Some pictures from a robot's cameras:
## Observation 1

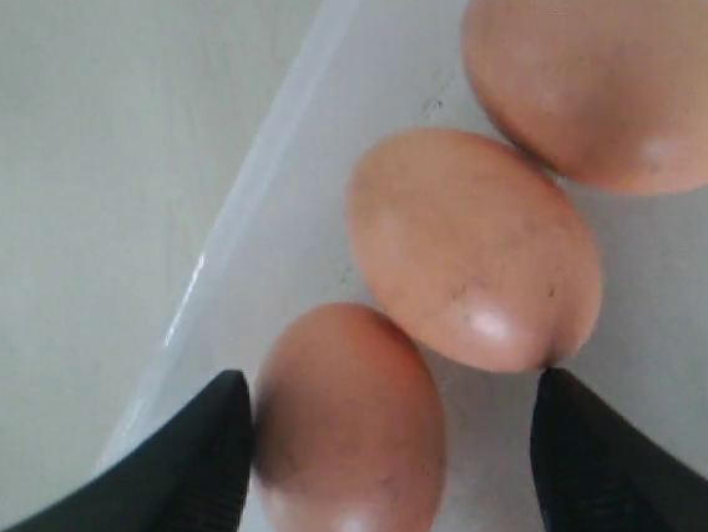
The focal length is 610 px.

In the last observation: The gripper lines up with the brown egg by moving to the right.
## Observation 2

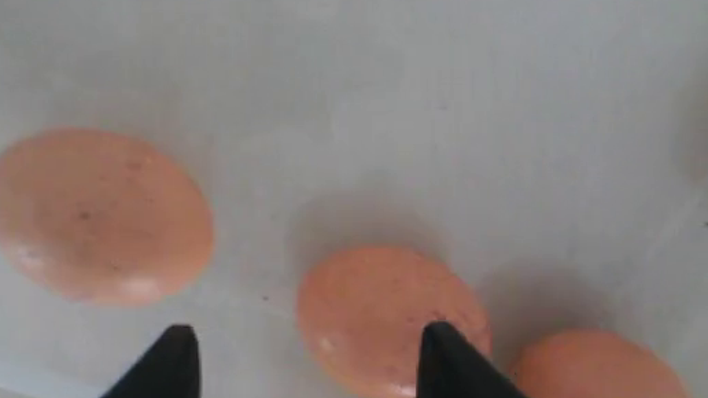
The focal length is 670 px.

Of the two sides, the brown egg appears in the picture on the left.
